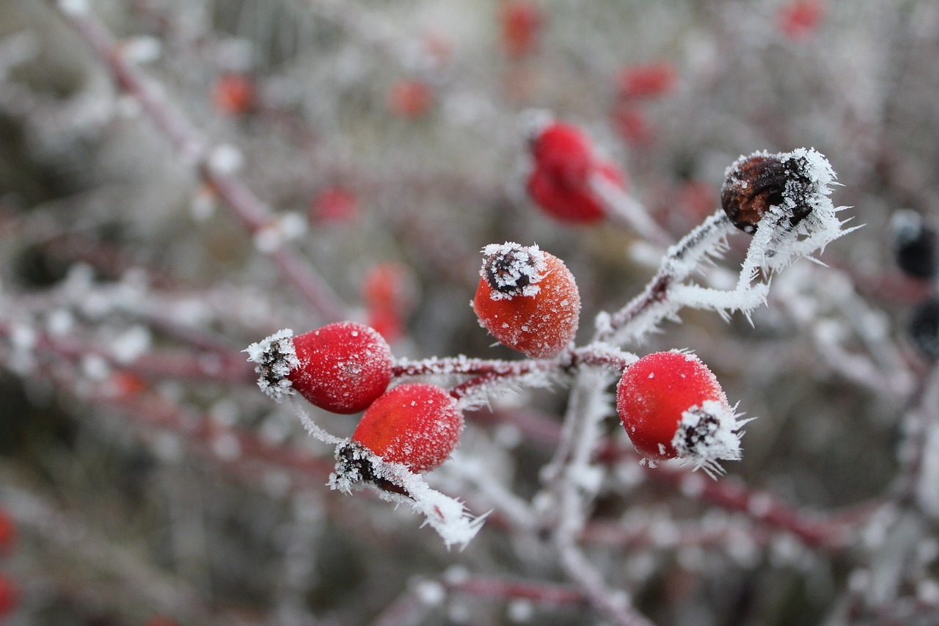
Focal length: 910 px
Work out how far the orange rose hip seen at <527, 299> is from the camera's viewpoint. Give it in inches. 3.9in.
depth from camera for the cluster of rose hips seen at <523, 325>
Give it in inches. Roughly 3.9in.
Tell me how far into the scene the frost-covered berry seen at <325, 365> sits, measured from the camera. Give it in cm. 10.3cm or so.
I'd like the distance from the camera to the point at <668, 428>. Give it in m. 0.092m from the camera.
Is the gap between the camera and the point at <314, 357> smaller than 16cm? Yes.
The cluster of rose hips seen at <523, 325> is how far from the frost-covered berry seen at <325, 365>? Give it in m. 0.023m
